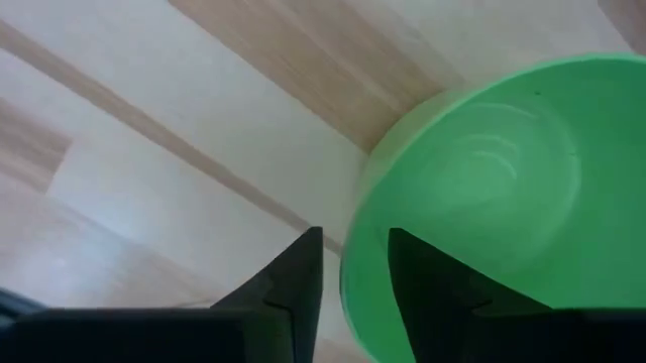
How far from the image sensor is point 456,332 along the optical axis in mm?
62

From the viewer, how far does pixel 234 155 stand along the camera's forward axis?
12.8 centimetres

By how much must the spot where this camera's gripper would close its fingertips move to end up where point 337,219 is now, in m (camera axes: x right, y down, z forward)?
(-0.004, -0.004, 0.033)

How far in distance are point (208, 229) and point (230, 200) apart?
1.7cm

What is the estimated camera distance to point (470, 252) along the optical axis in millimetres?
141

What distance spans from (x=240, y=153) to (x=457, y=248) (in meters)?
0.099

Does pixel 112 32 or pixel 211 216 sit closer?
pixel 112 32

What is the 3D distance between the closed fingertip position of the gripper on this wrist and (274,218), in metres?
0.045

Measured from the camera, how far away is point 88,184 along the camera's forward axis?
129mm

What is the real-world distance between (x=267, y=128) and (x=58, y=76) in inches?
2.91

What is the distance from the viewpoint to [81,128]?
4.72 inches

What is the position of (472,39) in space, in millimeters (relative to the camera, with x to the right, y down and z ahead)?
(54, -53, 116)

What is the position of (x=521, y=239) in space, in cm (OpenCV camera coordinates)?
(8.5, 2.3, 14.0)

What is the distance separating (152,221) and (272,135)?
6.3cm

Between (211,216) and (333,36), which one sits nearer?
(333,36)

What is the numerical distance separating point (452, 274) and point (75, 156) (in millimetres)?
138

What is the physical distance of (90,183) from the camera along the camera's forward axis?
129 mm

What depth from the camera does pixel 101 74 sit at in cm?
11.3

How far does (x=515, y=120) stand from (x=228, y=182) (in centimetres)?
11.2

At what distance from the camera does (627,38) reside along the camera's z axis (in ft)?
0.393

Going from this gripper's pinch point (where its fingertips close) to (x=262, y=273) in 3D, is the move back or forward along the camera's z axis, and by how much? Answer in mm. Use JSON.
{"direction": "back", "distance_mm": 37}

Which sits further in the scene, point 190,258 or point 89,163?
point 190,258

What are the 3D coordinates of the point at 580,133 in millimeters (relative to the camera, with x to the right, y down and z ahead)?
(93, -19, 116)

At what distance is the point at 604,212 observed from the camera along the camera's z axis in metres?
0.124

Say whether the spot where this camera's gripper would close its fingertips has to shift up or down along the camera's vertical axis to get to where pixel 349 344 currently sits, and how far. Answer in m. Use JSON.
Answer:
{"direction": "down", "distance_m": 0.066}
